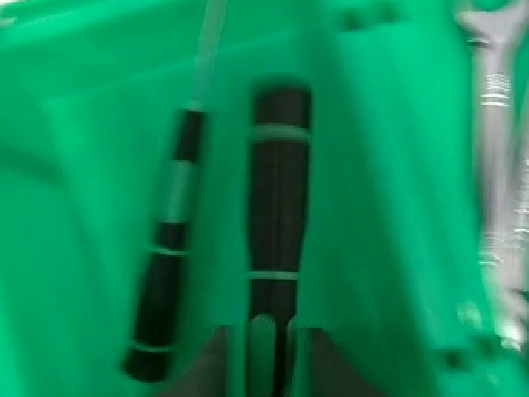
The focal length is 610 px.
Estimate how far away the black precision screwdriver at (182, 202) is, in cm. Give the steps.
Real span ≈ 13.0 cm
Opposite edges: (143, 381), (225, 13)
Apparent span = sqrt((225 - 143)^2 + (381 - 13)^2) = 377 px
Distance from the camera = focal length * real span / apparent span = 610 * 13.0 / 377 = 21.0 cm
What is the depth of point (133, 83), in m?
0.23
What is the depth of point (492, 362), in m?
0.15
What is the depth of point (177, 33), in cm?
20.6
